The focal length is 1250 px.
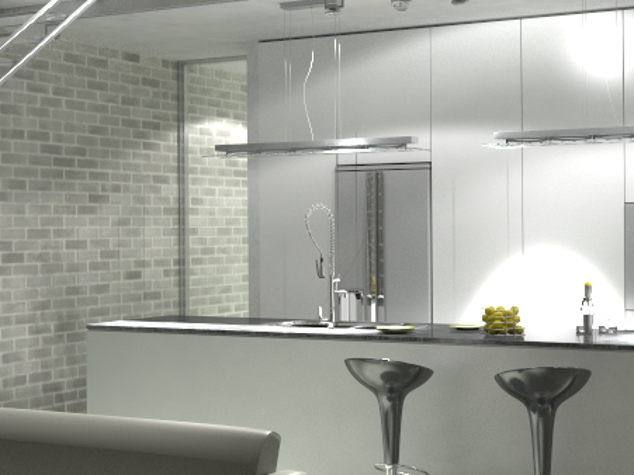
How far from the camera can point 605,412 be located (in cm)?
624

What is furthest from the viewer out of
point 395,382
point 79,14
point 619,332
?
point 79,14

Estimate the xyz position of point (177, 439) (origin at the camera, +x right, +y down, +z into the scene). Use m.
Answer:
(-0.61, 0.88, 5.47)

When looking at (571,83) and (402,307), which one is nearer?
(571,83)

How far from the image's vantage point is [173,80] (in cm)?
1054

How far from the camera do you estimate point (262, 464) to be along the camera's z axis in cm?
526

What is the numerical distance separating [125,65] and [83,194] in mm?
1172

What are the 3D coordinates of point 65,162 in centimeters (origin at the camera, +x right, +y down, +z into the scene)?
(-188, -56, 934)

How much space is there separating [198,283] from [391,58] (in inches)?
110

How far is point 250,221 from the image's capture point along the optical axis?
9.49 metres

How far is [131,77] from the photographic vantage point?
10.0m

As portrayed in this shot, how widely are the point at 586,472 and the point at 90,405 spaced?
3.18 meters

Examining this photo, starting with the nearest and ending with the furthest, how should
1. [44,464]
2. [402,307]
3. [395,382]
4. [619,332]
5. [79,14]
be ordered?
[44,464]
[395,382]
[619,332]
[79,14]
[402,307]

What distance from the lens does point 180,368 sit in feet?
24.6

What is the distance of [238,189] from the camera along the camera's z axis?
10.3m

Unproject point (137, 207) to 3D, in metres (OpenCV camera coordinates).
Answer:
(-1.45, -0.24, 10.10)

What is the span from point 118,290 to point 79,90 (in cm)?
160

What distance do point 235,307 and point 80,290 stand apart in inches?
55.6

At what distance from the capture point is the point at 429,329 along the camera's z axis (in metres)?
7.22

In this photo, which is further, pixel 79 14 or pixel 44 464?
pixel 79 14

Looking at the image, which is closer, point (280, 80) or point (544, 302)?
point (544, 302)

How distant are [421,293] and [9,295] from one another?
2.90 metres

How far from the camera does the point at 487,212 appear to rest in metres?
8.55
